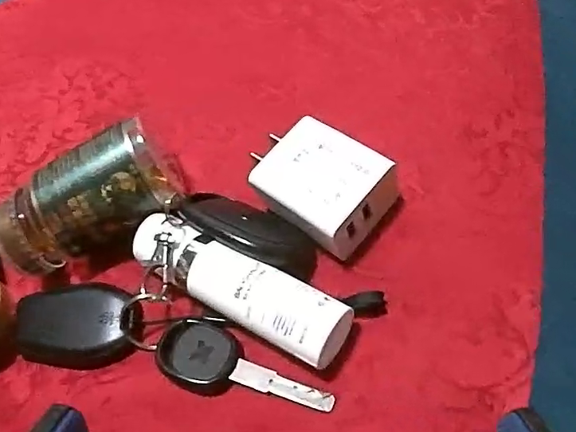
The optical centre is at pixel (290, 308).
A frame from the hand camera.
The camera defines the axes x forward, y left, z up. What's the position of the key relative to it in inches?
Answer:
[7.1, 1.3, -1.1]
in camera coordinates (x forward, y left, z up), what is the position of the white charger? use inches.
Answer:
[7.1, -0.6, 1.5]
